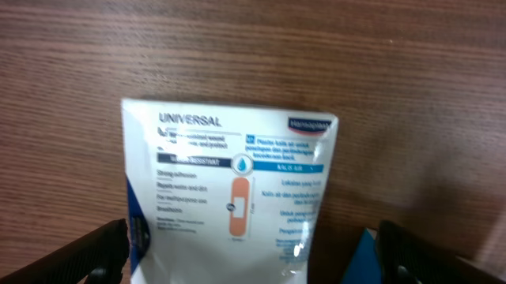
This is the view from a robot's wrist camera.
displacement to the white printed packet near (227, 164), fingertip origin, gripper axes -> left by 0.9 cm / up by 2.3 cm / forward by 1.1 cm
